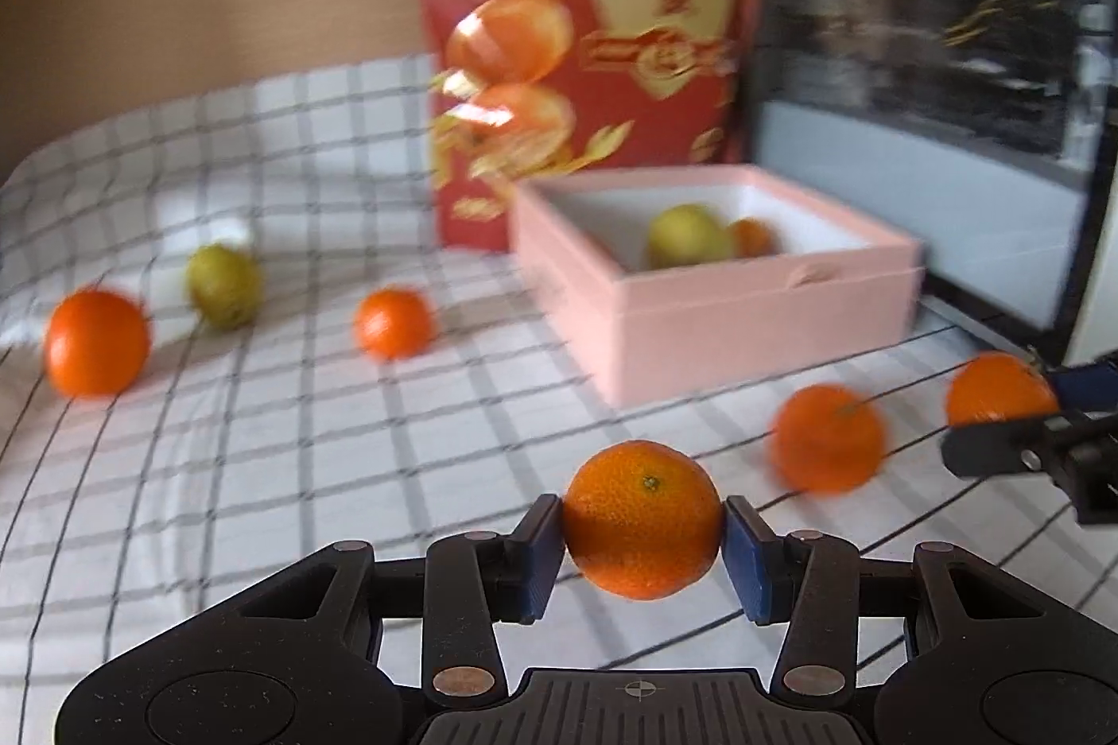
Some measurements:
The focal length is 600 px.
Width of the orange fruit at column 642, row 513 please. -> 0.038 m
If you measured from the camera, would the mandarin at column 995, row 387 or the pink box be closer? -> the mandarin
